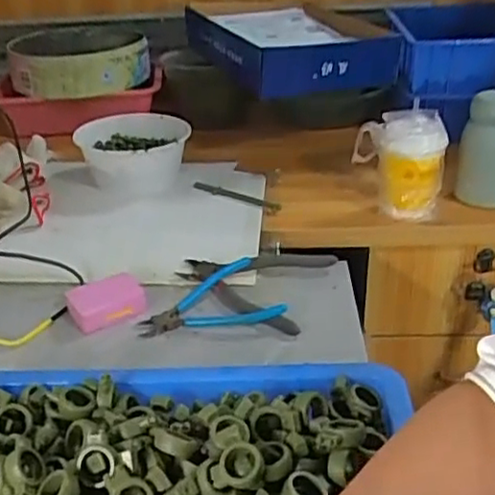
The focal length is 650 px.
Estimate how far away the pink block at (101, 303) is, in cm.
71.4
